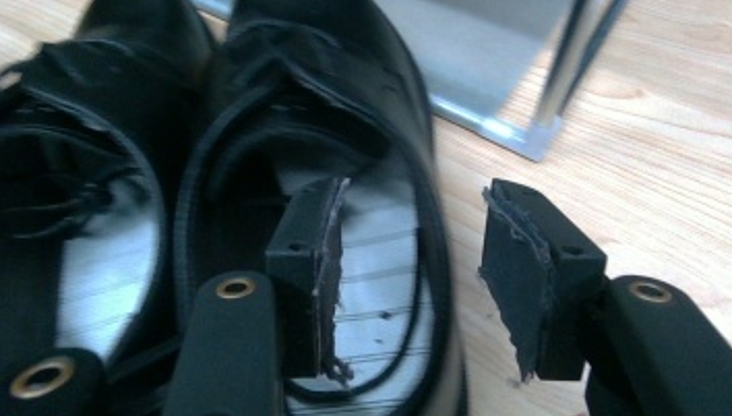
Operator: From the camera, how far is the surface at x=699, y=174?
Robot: 0.22 metres.
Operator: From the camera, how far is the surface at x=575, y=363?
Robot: 0.08 metres.
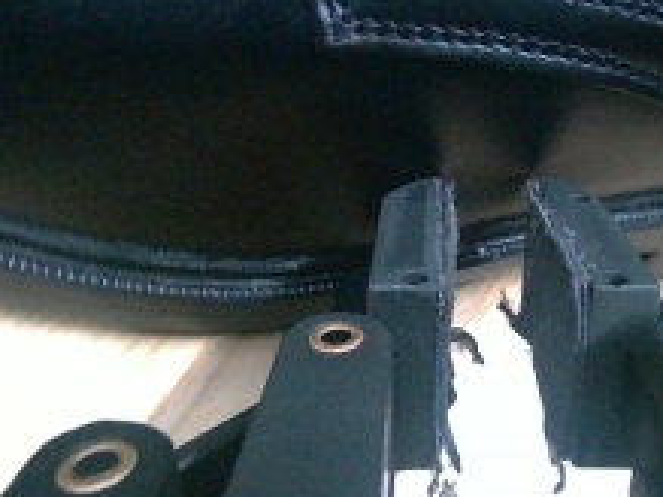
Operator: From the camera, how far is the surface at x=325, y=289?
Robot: 0.11 metres.
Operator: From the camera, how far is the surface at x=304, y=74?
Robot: 0.10 metres.
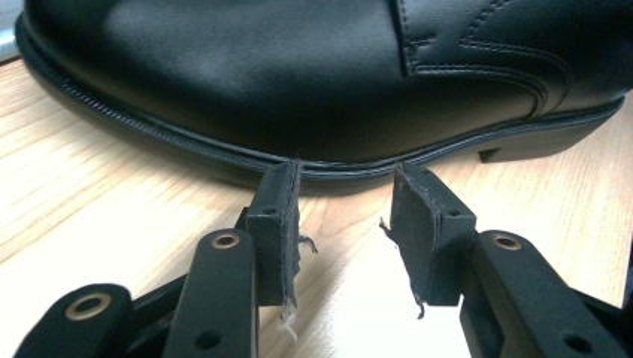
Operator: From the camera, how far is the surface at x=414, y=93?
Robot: 0.12 metres.
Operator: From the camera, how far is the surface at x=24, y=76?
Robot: 0.14 metres.
